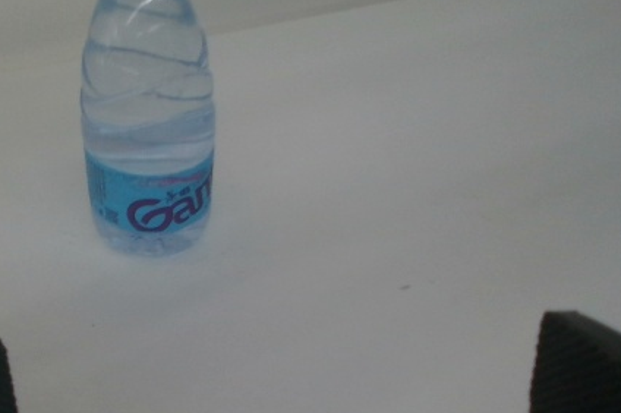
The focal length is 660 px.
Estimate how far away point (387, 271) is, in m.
0.363
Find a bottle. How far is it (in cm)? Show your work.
Location: (148, 109)
Edge pixels: (81, 102), (211, 102)
Span in pixels = 211 - 81 = 130 px
Real span ≈ 6.0 cm
Distance = focal length · real span / span in pixels = 660 · 6.0 / 130 = 30.5 cm
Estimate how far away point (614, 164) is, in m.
0.447
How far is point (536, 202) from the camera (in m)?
0.412
